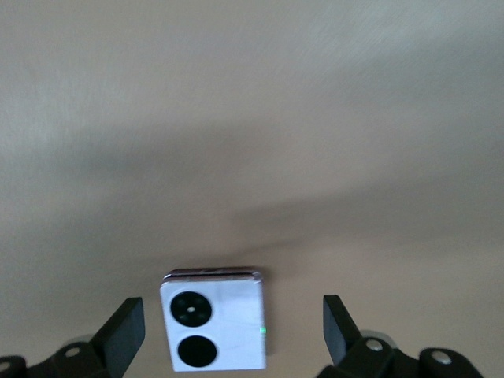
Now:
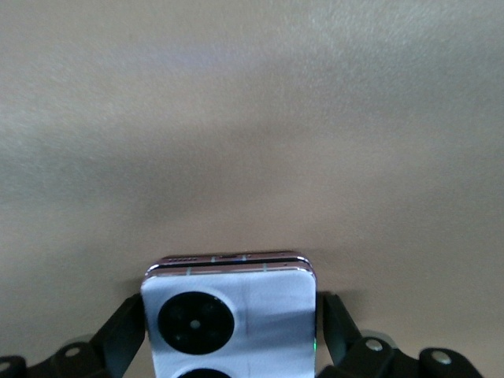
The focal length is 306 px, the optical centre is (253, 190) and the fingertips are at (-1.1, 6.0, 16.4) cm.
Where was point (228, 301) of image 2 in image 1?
[209, 297]
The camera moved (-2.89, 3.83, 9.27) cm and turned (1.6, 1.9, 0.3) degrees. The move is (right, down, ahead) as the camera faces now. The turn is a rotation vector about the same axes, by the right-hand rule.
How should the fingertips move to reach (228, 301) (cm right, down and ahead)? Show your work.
Match in image 1: (209, 297)
Lens distortion: small
Corrected for the turn = (209, 297) rotated by (-1.6, -1.9, -0.3) degrees = (199, 308)
Shift in x = 199 − 228 = -29 px
Pixels from centre = 199 − 253 = -54 px
Depth = (focal length × move right − pixels from centre × move ahead) ÷ shift = (306 × (-2.89) − (-54) × 9.27) ÷ (-29) = (-884.34 − (-500.58)) ÷ (-29) = -383.76 ÷ (-29) = 13.2 cm
Right of the camera = (x − centre x) × depth ÷ focal length = (228 − 253) × 13.2 ÷ 306 = -1.1 cm
Down from the camera = (y − centre y) × depth ÷ focal length = (301 − 190) × 13.2 ÷ 306 = 4.8 cm
From the fingertips = (right, down, depth) − fingertips = (-1.1, 4.8, 13.2) − (-1.1, 6.0, 16.4) = (0.0, -1.2, -3.2) cm
If I closed now, would that point be between the fingertips? maybe
